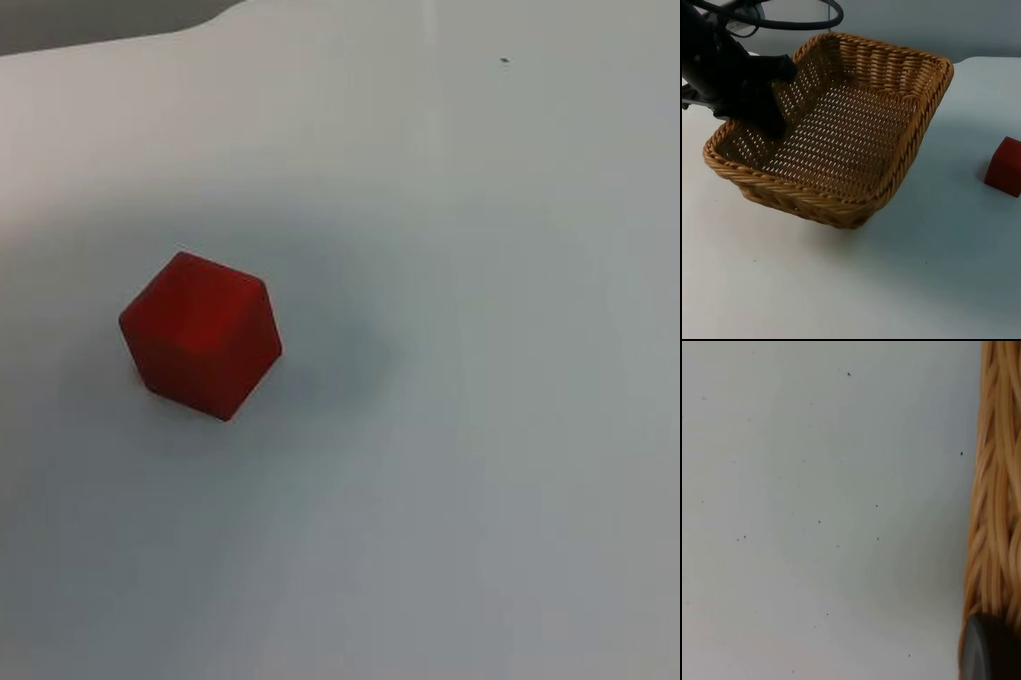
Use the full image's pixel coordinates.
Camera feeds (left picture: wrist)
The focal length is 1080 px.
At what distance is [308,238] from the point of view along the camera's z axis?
0.590 metres

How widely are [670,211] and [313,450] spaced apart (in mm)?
233

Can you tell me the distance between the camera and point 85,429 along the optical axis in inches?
20.32

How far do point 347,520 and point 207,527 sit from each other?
2.40 inches

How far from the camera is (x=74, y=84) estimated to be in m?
0.725

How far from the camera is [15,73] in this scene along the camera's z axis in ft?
2.443

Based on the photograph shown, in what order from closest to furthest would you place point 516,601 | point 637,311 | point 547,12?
point 516,601
point 637,311
point 547,12

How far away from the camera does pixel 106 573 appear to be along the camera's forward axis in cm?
45.9

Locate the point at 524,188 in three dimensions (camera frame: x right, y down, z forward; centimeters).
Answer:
(10.2, -8.4, 59.3)

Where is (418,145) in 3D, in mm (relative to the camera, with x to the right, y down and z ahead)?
(46, -114, 634)

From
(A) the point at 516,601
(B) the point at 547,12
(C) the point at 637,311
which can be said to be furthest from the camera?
(B) the point at 547,12

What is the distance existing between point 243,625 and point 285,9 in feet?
1.551

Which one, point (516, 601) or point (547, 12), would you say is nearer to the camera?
point (516, 601)

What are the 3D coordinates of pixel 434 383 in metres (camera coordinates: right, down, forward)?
(0.045, 0.020, 0.505)

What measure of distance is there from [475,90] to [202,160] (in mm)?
171

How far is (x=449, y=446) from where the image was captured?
1.569 ft

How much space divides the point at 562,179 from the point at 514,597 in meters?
0.263

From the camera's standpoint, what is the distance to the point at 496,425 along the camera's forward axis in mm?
483

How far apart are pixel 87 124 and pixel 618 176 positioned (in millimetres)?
329

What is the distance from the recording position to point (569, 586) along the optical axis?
42.2 centimetres

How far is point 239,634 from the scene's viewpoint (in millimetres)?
429

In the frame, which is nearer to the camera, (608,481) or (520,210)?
(608,481)
